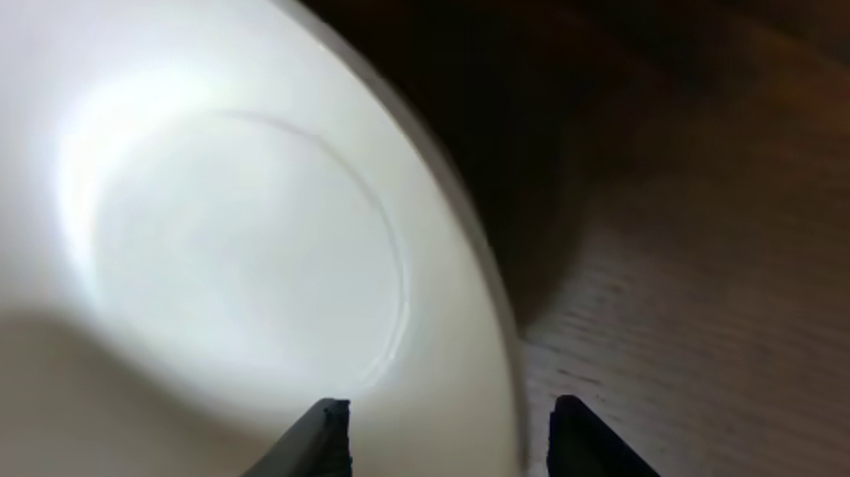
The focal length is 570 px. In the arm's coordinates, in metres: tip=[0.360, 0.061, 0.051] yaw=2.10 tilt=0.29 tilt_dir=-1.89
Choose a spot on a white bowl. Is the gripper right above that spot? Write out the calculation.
White bowl: pixel (187, 261)
Where the gripper would land: (477, 295)
Error right in the image ≈ -0.089 m
Error up in the image ≈ 0.004 m
Image right, in the arm's axes = (cos(yaw), sin(yaw)) = (cos(2.10), sin(2.10)) = (-0.505, 0.863)
Image up, in the arm's axes = (-sin(yaw), cos(yaw)) = (-0.863, -0.505)
Move = error right × image right + error up × image up = -0.089 × (-0.505, 0.863) + 0.004 × (-0.863, -0.505) = (0.041, -0.079) m
Goal = tip + move = (0.360, 0.061) + (0.041, -0.079) = (0.401, -0.018) m
Distance to move = √(0.041² + (-0.079)²) = 0.089 m
Lined up (within 0.02 m)? 0.089 ≥ 0.02, so no
